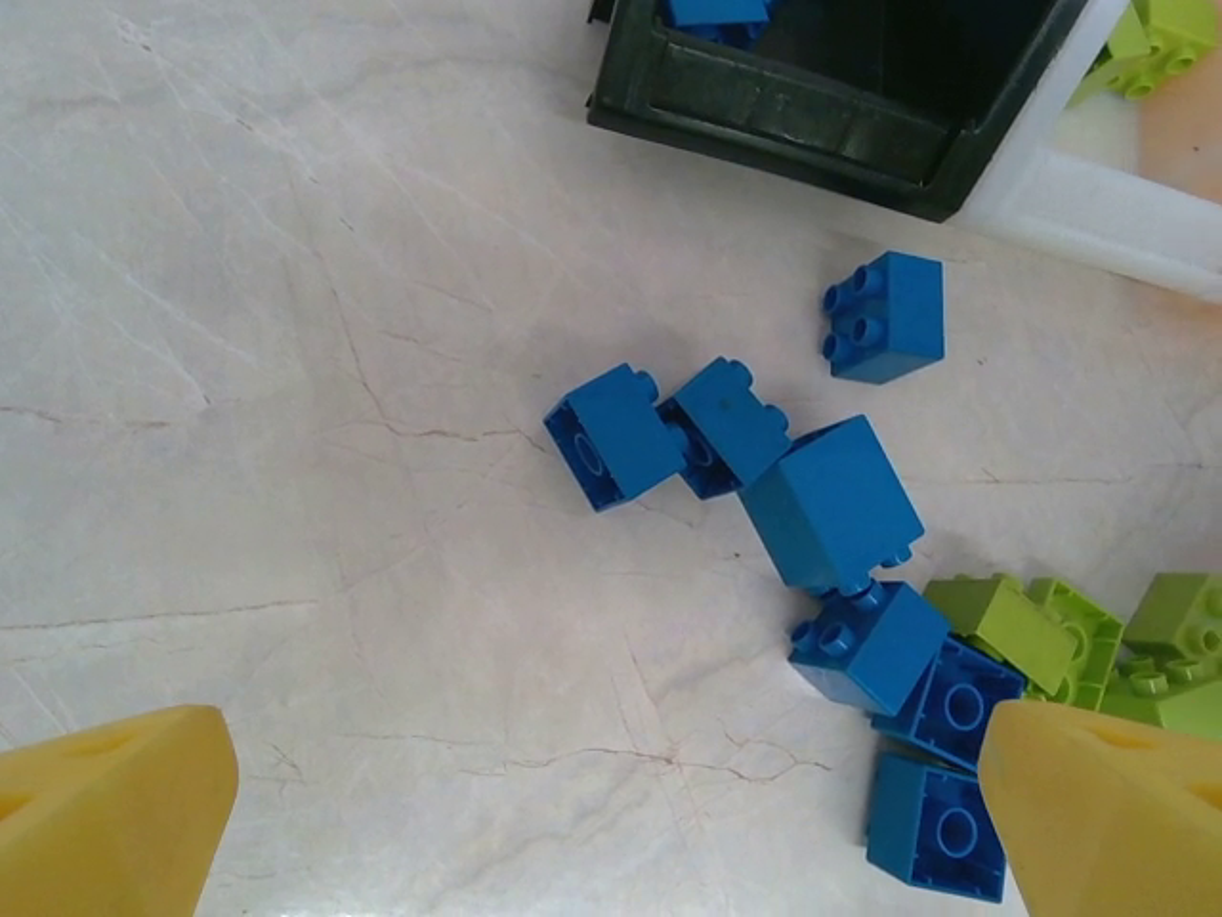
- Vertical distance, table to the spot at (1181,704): 0.031 metres
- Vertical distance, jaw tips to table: 0.116 metres
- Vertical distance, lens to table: 0.210 metres
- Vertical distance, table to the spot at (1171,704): 0.031 metres
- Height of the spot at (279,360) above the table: 0.000 metres
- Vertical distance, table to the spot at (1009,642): 0.031 metres
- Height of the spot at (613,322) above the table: 0.000 metres
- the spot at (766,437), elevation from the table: 0.031 metres
